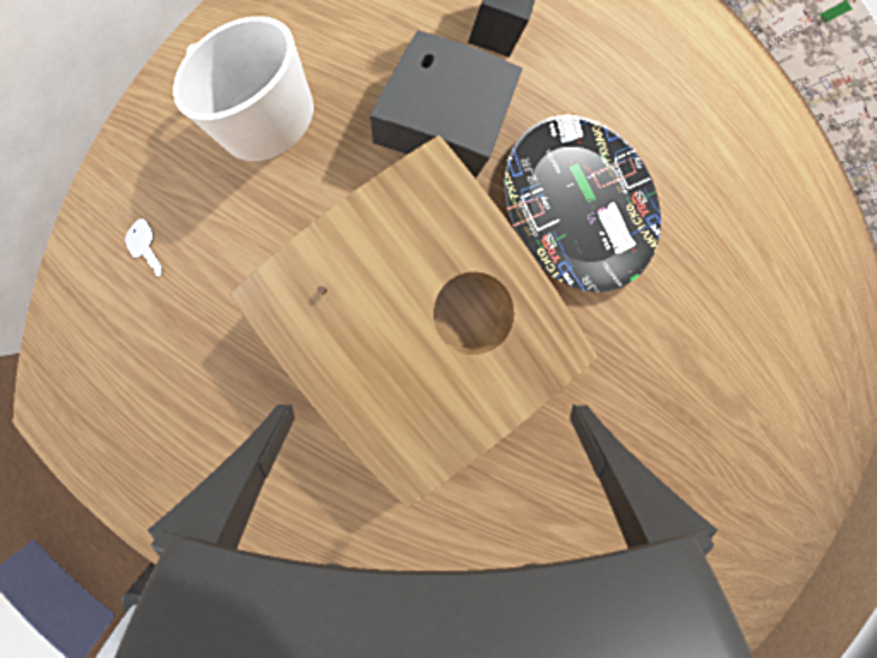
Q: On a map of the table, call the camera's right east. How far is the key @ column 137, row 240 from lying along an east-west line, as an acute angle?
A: About 50°.
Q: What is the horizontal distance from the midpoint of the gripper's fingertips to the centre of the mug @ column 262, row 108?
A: About 21.7 centimeters.
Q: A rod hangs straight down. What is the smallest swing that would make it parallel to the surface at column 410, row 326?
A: About 90°.
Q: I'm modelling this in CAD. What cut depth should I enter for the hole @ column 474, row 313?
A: About 3.0 centimeters.
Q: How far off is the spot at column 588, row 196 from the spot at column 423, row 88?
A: About 14.8 centimeters.
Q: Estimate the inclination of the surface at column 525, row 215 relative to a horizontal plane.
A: About 25°.
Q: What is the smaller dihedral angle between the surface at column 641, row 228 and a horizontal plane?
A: About 25°.
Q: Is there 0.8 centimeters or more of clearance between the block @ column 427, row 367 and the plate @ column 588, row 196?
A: Yes.
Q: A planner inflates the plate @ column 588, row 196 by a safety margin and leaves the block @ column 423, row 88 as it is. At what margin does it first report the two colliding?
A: About 1.6 centimeters.
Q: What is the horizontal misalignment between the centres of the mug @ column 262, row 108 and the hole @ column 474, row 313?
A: About 21.0 centimeters.
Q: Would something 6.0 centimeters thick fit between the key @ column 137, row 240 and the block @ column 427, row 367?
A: Yes.
